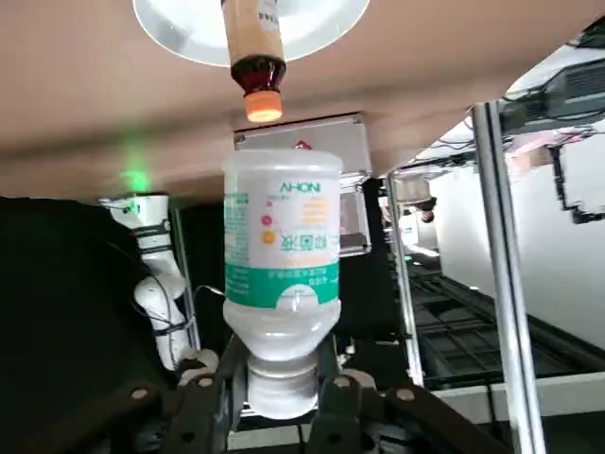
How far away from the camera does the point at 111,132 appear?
0.589m

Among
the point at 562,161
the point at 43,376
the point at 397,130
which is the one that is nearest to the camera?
the point at 397,130

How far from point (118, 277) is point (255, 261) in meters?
1.367

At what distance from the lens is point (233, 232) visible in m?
0.129

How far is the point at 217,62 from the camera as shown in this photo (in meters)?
0.365

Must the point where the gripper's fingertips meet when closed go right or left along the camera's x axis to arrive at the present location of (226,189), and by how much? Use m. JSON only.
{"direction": "left", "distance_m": 0.020}

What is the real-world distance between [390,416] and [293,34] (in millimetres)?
358

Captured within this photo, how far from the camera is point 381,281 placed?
6.336 feet

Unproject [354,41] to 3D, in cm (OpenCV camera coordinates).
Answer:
(5.7, -21.4, 40.8)

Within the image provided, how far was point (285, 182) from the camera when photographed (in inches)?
4.82

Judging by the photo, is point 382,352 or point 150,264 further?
point 382,352

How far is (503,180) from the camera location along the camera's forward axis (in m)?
0.702

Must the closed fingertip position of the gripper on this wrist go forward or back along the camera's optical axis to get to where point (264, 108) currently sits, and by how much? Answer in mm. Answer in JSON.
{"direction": "forward", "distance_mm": 133}

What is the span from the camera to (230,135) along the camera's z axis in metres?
0.714

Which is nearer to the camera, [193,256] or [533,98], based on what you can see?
[533,98]

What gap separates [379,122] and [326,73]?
0.324m

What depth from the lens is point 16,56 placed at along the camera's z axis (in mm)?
340

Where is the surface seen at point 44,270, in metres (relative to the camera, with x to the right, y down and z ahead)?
(-0.748, 0.112, 1.049)

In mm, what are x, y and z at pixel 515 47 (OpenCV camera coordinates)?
(285, -249, 490)

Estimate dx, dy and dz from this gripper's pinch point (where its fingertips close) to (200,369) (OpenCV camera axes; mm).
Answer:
(-361, 440, 1152)

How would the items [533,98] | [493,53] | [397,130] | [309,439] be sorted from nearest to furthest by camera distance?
[309,439], [493,53], [533,98], [397,130]

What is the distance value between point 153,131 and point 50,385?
880 mm

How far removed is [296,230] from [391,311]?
6.257 ft

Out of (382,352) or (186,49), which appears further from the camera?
(382,352)

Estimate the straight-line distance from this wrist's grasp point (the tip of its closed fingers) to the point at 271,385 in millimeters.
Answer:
23

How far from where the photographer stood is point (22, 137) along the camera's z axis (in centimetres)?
54.7

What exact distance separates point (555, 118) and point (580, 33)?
0.866 feet
